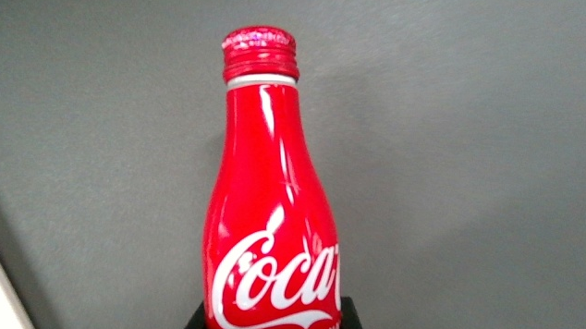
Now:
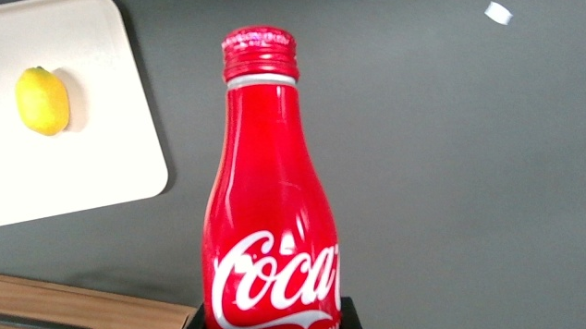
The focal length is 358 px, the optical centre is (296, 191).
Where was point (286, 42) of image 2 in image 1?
moved
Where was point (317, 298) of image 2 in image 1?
moved
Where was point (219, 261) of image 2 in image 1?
moved
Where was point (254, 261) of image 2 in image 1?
moved
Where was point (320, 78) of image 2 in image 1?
[336, 25]
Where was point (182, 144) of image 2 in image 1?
[63, 255]
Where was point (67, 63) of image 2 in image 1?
out of view
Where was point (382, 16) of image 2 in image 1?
out of view
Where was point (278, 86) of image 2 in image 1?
moved
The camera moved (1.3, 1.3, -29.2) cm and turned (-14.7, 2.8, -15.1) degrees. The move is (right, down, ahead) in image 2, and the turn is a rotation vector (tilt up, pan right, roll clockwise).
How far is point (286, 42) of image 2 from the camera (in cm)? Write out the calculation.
Same point in image 1: it moved, so can't triangulate
Depth by eye: about 12.2 cm
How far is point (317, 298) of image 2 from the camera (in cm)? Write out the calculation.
Same point in image 1: it moved, so can't triangulate
Depth by eye: about 11.5 cm
